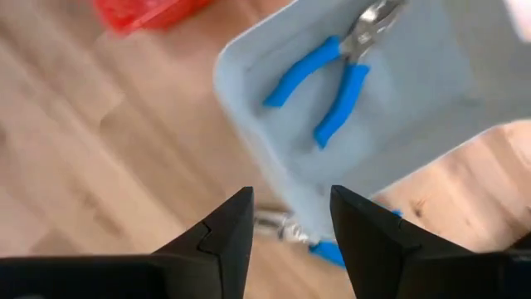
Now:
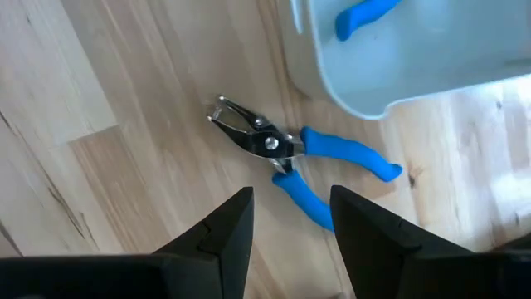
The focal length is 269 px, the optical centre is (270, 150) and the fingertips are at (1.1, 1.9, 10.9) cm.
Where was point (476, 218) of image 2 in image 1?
[488, 221]
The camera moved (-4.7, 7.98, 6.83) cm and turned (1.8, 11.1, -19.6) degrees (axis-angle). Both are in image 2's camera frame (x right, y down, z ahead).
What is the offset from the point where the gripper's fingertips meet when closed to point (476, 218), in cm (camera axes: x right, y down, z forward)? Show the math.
Same point in image 1: (488, 221)
Lens distortion: small
With the camera's turn undone = (488, 221) rotated by (-1.8, -11.1, 19.6) degrees = (383, 275)
Disparity in x = 383 - 476 = -93 px
Pixels from centre = 383 - 270 = 113 px
Depth = (focal length * move right - pixels from centre * move ahead) / disparity = (269 * (-4.7) - 113 * 6.83) / (-93) = (-1264.3 - 771.79) / (-93) = -2036.09 / (-93) = 21.9 cm
Right of the camera: about 17.0 cm
Down from the camera: about 5.5 cm
From the fingertips = (right, down, depth) - fingertips = (17.0, 5.5, 21.9) - (1.1, 1.9, 10.9) = (15.9, 3.6, 11.0) cm
Would closing now pinch that exact spot? no
